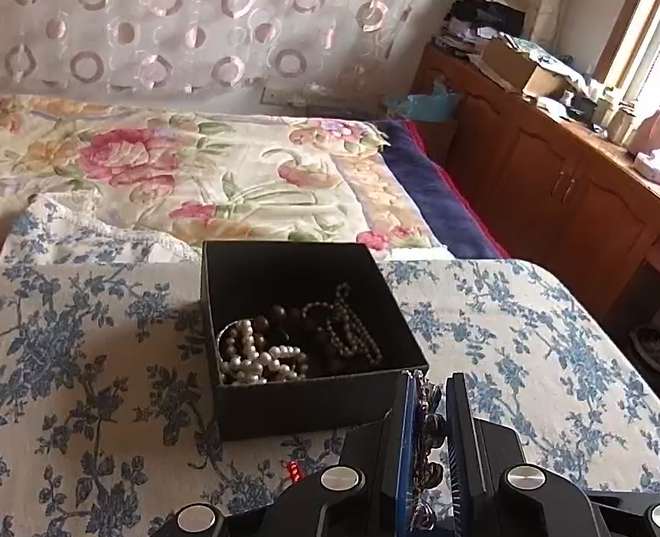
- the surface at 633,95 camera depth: 165cm
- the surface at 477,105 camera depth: 183cm
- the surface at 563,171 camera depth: 144cm
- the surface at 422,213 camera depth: 116cm
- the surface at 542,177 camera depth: 153cm
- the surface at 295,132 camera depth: 136cm
